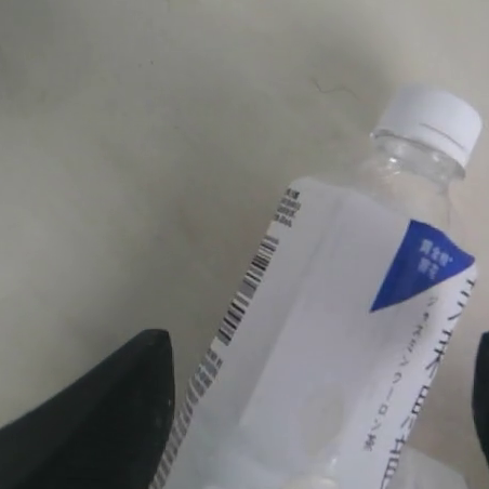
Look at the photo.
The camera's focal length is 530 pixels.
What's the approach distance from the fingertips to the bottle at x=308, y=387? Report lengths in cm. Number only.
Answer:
1.1
